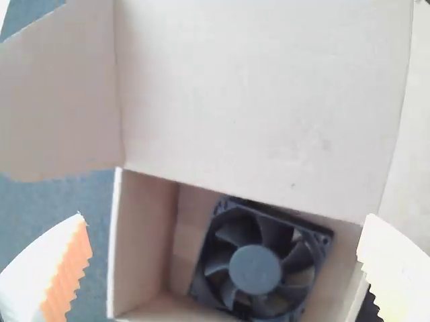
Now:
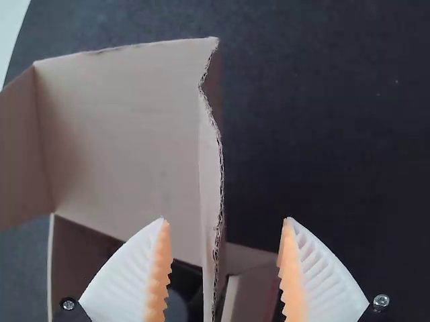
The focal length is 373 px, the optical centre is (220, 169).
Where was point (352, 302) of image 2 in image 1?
on the gripper
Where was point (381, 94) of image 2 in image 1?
out of view
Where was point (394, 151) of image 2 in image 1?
out of view
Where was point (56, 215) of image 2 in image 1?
[125, 170]
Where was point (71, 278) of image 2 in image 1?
[135, 246]
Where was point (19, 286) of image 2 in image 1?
hidden
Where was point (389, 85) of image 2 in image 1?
out of view
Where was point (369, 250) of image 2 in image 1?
out of view
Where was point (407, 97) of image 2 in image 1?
out of view
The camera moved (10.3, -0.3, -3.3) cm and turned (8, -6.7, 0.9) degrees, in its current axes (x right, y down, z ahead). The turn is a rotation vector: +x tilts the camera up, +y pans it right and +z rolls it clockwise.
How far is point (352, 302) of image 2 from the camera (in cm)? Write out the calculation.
Same point in image 1: it moves with the camera, so can't triangulate
Depth ≈ 10.0 cm
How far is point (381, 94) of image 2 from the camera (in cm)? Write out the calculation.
Same point in image 1: out of view, so can't triangulate
Depth ≈ 25.4 cm
